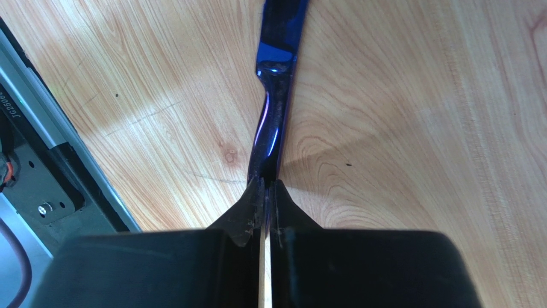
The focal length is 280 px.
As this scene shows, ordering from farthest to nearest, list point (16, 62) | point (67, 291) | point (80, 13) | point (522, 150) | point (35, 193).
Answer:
point (35, 193), point (16, 62), point (80, 13), point (522, 150), point (67, 291)

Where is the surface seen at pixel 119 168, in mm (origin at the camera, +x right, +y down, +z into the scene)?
(-111, 11, 203)

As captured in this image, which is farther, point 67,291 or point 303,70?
point 303,70

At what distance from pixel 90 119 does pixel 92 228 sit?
0.363 ft

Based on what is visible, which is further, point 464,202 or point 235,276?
point 464,202

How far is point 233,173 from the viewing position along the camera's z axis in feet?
0.547

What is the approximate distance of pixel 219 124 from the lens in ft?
0.512

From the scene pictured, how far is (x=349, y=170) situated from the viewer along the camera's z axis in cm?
13.9

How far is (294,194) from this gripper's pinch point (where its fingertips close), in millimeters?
17

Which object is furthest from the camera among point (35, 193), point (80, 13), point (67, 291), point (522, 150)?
point (35, 193)

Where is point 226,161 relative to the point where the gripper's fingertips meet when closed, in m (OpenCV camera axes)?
(-0.025, -0.012, 0.015)

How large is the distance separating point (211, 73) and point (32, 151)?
178 millimetres

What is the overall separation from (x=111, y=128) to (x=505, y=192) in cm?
22.5

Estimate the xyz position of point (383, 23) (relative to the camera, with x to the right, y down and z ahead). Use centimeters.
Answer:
(4.5, -5.1, 10.9)

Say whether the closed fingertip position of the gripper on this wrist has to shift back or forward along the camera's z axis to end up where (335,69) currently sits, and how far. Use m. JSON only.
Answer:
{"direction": "back", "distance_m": 0.028}

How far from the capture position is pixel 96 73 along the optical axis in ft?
0.571

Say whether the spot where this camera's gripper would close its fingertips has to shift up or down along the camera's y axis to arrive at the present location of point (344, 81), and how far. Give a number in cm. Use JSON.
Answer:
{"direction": "up", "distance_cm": 4.9}

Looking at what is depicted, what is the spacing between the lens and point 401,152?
126 millimetres

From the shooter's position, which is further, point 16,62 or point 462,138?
point 16,62

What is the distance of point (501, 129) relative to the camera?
109mm

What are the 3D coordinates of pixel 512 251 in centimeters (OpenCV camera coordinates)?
(11.2, 4.6, 12.6)

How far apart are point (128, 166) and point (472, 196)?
208mm

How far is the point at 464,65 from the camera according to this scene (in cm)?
10.5

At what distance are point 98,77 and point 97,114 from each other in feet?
0.091

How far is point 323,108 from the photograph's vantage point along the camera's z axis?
131mm

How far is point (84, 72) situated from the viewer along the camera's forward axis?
0.177 meters

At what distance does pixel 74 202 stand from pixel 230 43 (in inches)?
7.65
